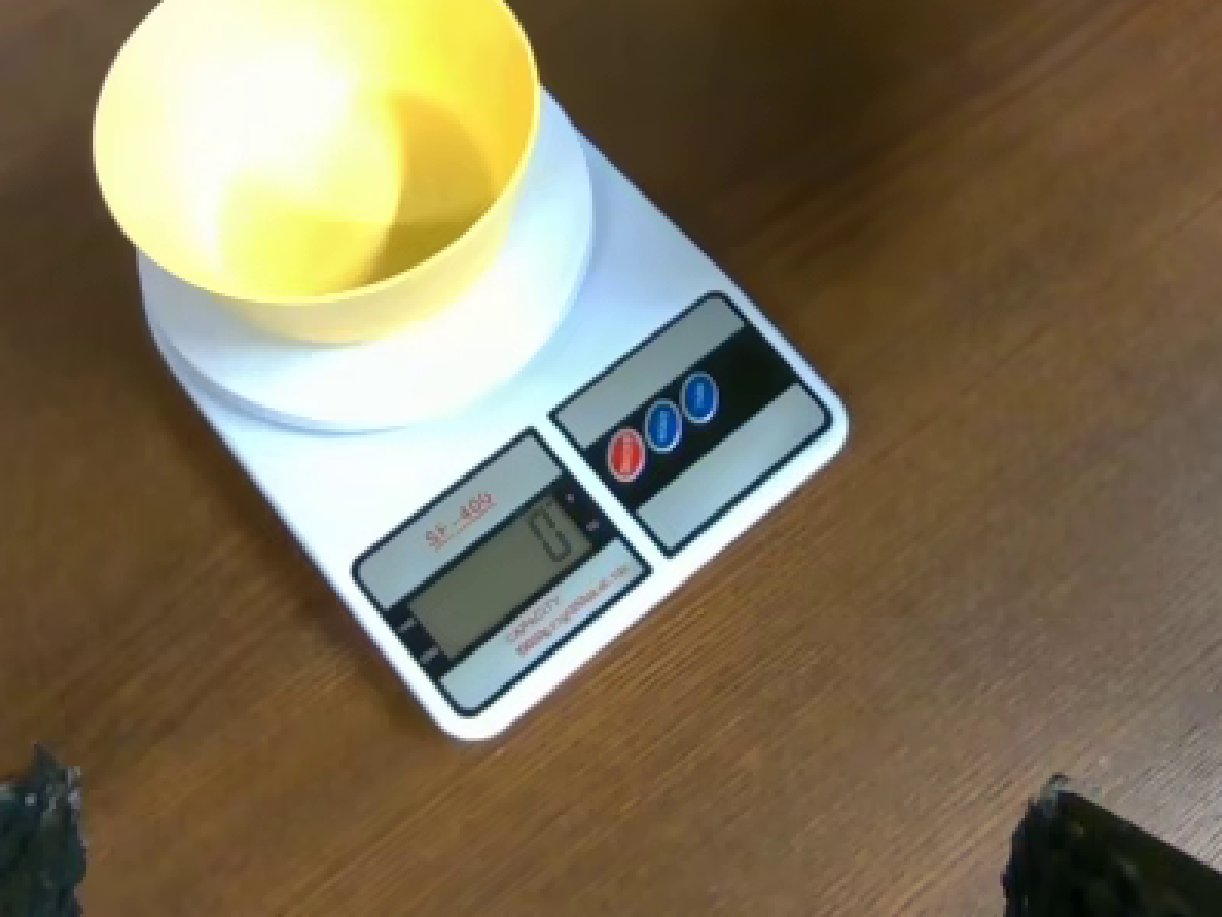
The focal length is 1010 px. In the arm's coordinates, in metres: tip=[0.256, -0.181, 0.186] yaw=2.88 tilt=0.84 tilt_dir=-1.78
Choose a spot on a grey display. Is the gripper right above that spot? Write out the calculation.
Grey display: pixel (513, 560)
Where the gripper would land: (600, 870)
Offset right in the picture ≈ -0.023 m
Offset up in the picture ≈ 0.083 m
Picture right, in the arm's axes = (cos(yaw), sin(yaw)) = (cos(2.88), sin(2.88)) = (-0.966, 0.259)
Picture up, in the arm's axes = (-sin(yaw), cos(yaw)) = (-0.259, -0.966)
Move = offset right × picture right + offset up × picture up = -0.023 × (-0.966, 0.259) + 0.083 × (-0.259, -0.966) = (0.001, -0.086) m
Goal = tip + move = (0.256, -0.181) + (0.001, -0.086) = (0.257, -0.267) m
Distance to move = √(0.001² + (-0.086)²) = 0.086 m
Lined up (within 0.02 m)? 0.086 ≥ 0.02, so no
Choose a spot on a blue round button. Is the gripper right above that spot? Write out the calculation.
Blue round button: pixel (702, 399)
Where the gripper would land: (600, 870)
Offset right in the picture ≈ 0.033 m
Offset up in the picture ≈ 0.133 m
Picture right, in the arm's axes = (cos(yaw), sin(yaw)) = (cos(2.88), sin(2.88)) = (-0.966, 0.259)
Picture up, in the arm's axes = (-sin(yaw), cos(yaw)) = (-0.259, -0.966)
Move = offset right × picture right + offset up × picture up = 0.033 × (-0.966, 0.259) + 0.133 × (-0.259, -0.966) = (-0.066, -0.120) m
Goal = tip + move = (0.256, -0.181) + (-0.066, -0.120) = (0.190, -0.301) m
Distance to move = √((-0.066)² + (-0.120)²) = 0.137 m
Lined up (within 0.02 m)? 0.137 ≥ 0.02, so no
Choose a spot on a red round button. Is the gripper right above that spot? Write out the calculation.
Red round button: pixel (627, 446)
Where the gripper would land: (600, 870)
Offset right in the picture ≈ 0.010 m
Offset up in the picture ≈ 0.118 m
Picture right, in the arm's axes = (cos(yaw), sin(yaw)) = (cos(2.88), sin(2.88)) = (-0.966, 0.259)
Picture up, in the arm's axes = (-sin(yaw), cos(yaw)) = (-0.259, -0.966)
Move = offset right × picture right + offset up × picture up = 0.010 × (-0.966, 0.259) + 0.118 × (-0.259, -0.966) = (-0.040, -0.111) m
Goal = tip + move = (0.256, -0.181) + (-0.040, -0.111) = (0.216, -0.292) m
Distance to move = √((-0.040)² + (-0.111)²) = 0.118 m
Lined up (within 0.02 m)? 0.118 ≥ 0.02, so no
